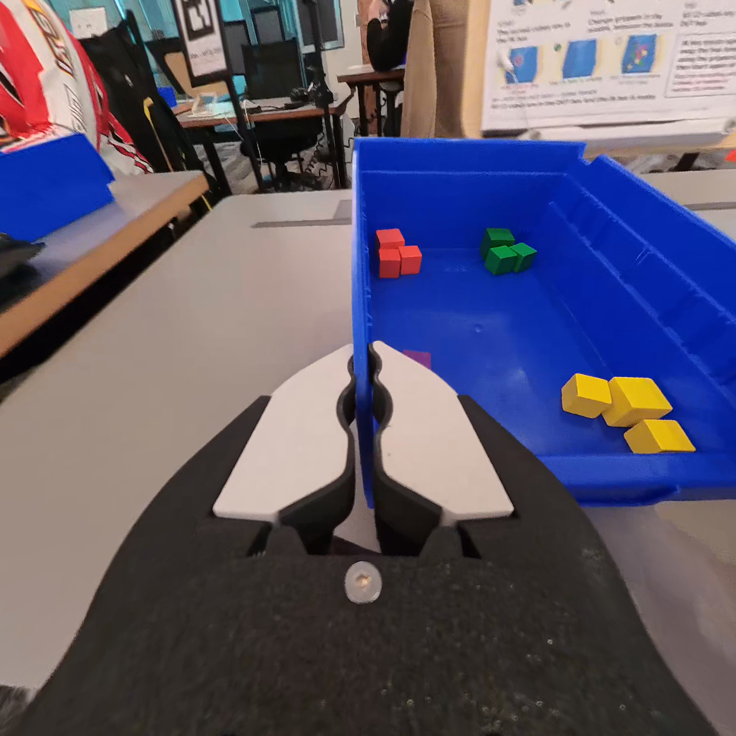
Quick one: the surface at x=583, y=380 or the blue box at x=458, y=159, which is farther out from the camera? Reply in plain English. As for the blue box at x=458, y=159 and the surface at x=583, y=380, the farther away is the blue box at x=458, y=159.
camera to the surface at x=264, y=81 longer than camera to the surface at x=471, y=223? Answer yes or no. Yes.
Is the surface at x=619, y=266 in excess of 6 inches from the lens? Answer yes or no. Yes.
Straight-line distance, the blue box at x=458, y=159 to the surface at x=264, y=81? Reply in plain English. The estimated distance from the surface at x=264, y=81 to the blue box at x=458, y=159 is 122.5 inches.
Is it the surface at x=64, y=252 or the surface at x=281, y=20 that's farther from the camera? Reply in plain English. Of the surface at x=64, y=252 and the surface at x=281, y=20, the more distant from the viewpoint is the surface at x=281, y=20.
